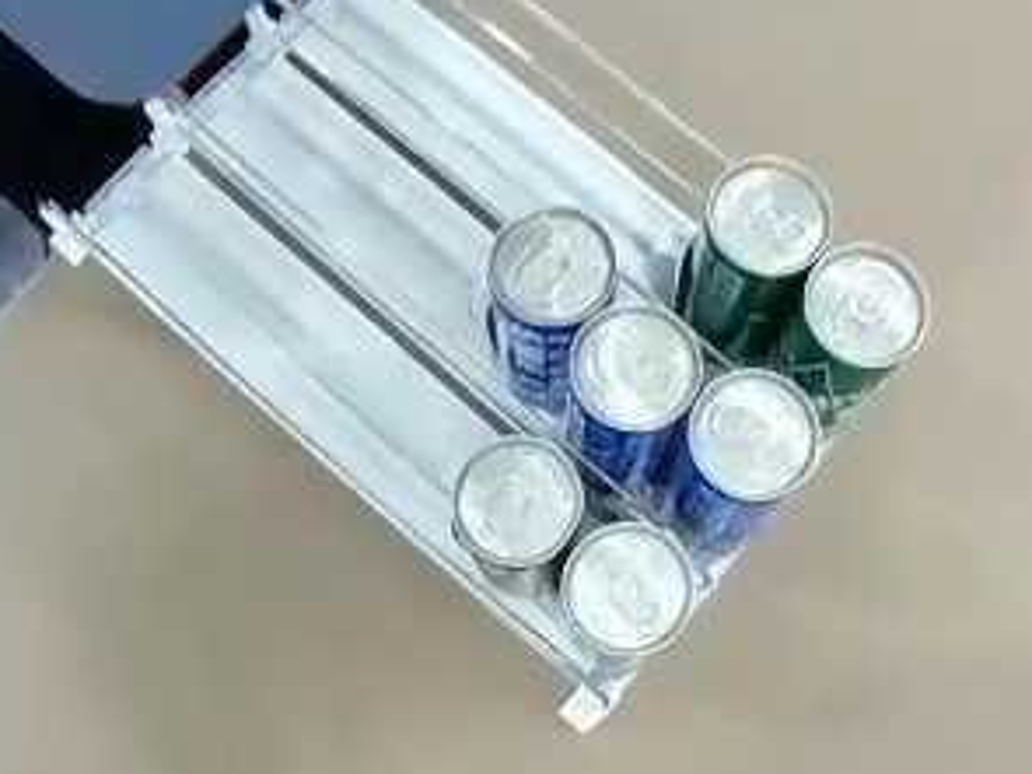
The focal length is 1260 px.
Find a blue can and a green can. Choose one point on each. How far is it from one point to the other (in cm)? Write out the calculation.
Blue can: pixel (746, 453), depth ≈ 47.8 cm
Green can: pixel (865, 313), depth ≈ 49.0 cm
Offset across the image ≈ 7.5 cm
Depth offset = 49.0 - 47.8 = 1.2 cm
Total distance = √(offset across the image² + depth offset²) = √(7.5² + 1.2²) = 7.6 cm
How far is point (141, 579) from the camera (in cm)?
60.3
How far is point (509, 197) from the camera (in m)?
0.638
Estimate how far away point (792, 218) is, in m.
0.498
